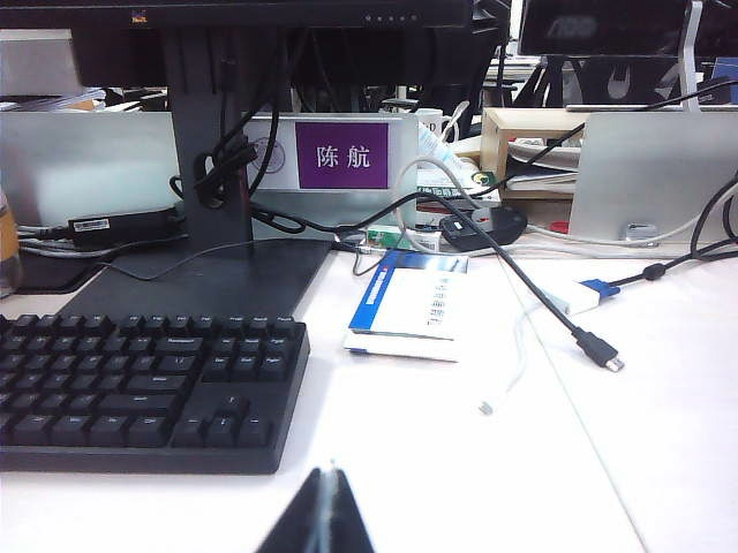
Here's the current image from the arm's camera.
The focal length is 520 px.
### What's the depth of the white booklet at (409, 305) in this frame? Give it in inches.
~18.6in

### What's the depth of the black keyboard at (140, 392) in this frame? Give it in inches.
~13.2in

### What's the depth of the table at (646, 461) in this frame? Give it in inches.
~13.0in

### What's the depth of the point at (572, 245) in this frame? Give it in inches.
~25.9in

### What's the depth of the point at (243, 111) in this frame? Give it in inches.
~20.8in

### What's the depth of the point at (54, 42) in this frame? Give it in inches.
~30.0in

